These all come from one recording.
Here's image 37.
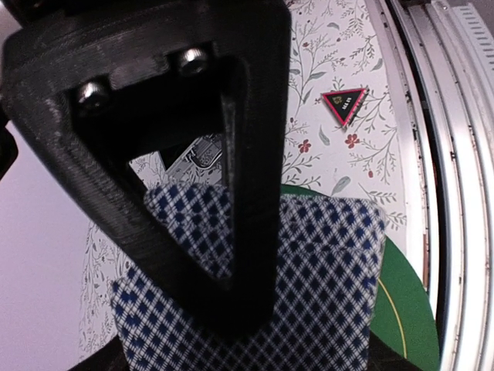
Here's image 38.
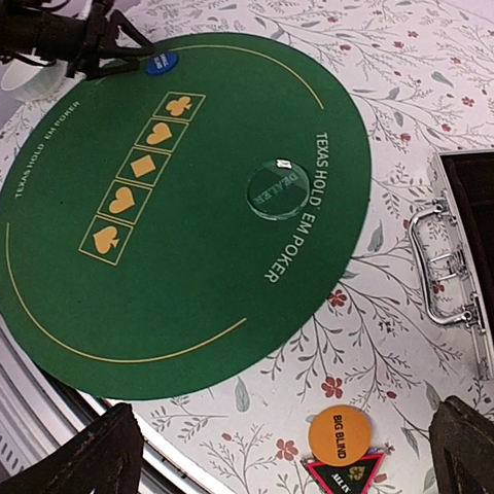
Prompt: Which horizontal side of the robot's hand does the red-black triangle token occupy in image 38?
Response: right

